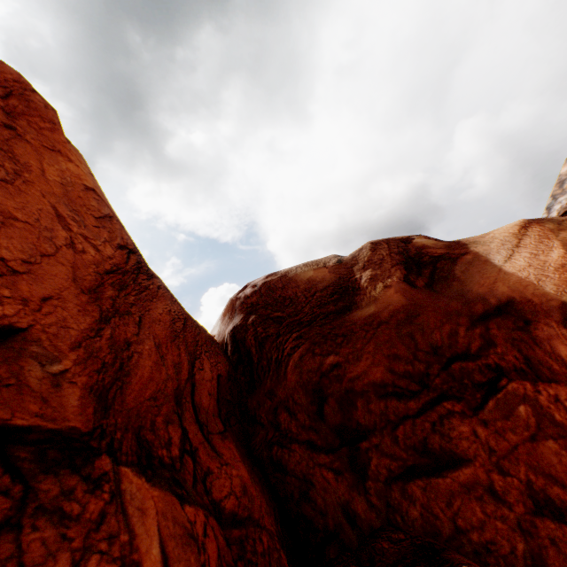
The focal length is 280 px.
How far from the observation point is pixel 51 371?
15.9ft

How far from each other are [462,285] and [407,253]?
93.1 inches

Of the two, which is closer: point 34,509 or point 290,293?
point 34,509

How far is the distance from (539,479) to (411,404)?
9.35ft

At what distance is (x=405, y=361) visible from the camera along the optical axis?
8.53 m

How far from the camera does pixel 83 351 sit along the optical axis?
18.6ft

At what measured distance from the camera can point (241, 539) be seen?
639 cm

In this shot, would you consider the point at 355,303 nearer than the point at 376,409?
No

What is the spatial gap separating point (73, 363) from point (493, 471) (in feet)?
31.0

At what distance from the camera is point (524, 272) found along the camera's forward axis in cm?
841

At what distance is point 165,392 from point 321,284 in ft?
25.9

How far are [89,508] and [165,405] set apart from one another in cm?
316

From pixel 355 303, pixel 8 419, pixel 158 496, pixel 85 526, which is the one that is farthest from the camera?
pixel 355 303

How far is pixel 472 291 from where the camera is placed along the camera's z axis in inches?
370

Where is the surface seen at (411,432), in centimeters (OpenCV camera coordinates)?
(347, 404, 768)

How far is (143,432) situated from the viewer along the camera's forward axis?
5465 millimetres

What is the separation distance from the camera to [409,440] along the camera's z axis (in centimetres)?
761

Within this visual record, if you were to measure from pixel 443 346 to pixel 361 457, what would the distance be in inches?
155

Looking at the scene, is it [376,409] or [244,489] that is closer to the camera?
[244,489]

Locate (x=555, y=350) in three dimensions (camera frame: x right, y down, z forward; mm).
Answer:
(6787, 1666, 7062)

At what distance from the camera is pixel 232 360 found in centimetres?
1200

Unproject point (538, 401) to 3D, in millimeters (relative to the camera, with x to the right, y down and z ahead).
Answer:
(6005, 2788, 6684)

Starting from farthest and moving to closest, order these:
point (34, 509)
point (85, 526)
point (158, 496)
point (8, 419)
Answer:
point (158, 496), point (8, 419), point (85, 526), point (34, 509)
